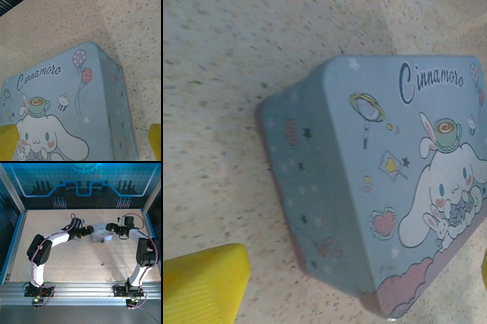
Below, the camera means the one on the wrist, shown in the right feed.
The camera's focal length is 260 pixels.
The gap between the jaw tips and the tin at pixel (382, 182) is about 0.04 m.
